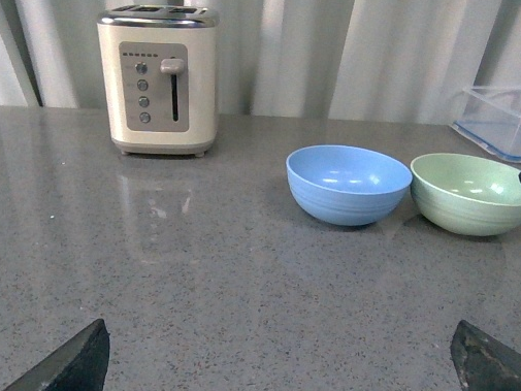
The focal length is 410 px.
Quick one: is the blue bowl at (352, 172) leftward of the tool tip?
no

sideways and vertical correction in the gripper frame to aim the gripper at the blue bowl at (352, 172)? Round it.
13 centimeters to the right, then 10 centimeters down

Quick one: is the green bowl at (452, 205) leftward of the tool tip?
no

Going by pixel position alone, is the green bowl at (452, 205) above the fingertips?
yes

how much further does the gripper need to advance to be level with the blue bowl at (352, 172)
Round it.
40 centimeters

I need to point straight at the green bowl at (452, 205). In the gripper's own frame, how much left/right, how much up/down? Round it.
20 centimeters to the right, then 9 centimeters down

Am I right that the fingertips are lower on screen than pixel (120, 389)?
no

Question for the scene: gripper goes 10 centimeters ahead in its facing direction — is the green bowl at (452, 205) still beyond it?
yes

